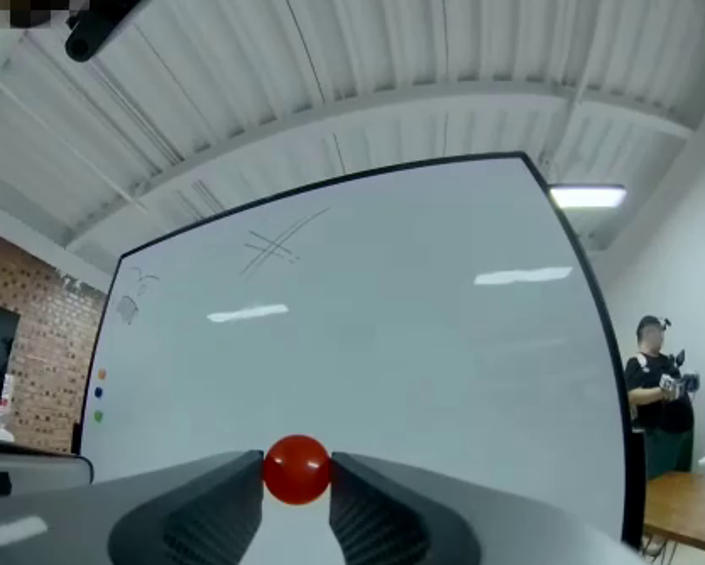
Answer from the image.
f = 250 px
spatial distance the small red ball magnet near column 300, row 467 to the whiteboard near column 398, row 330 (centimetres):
32.1
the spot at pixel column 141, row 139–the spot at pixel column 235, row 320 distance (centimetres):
184.8
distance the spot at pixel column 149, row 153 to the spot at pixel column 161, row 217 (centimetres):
58.8
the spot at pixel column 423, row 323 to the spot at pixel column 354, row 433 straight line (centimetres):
19.6
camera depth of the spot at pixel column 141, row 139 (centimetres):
132.2
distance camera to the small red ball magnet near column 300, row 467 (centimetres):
8.9
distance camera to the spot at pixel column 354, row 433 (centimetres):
33.0
